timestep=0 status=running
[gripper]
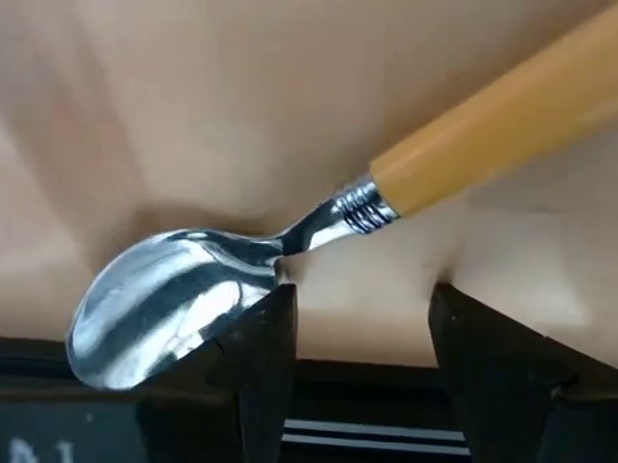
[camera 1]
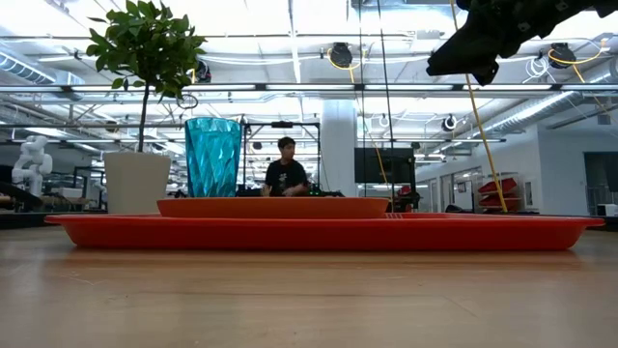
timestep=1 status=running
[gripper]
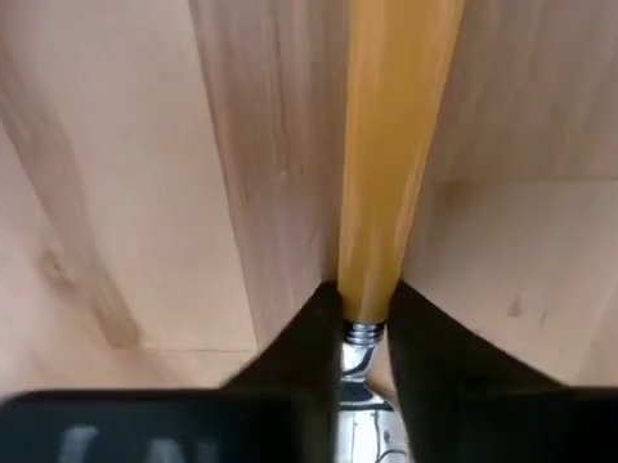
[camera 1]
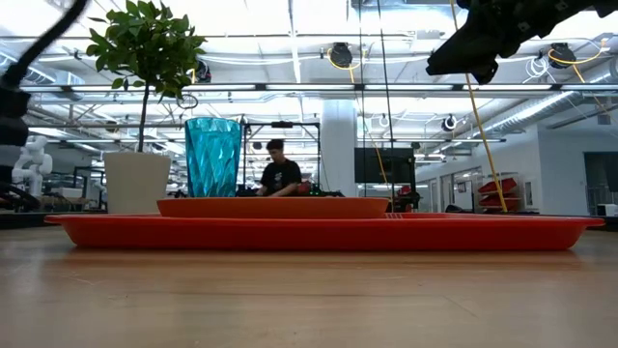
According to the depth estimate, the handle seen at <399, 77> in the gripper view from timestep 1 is 7.1 centimeters from the camera.
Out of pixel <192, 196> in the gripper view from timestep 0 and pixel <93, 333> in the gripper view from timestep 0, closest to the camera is pixel <192, 196> in the gripper view from timestep 0.
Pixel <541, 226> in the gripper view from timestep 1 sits 8.9 centimeters from the camera.
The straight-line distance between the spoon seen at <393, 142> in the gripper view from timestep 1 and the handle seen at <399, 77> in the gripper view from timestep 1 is 1.1 centimeters.
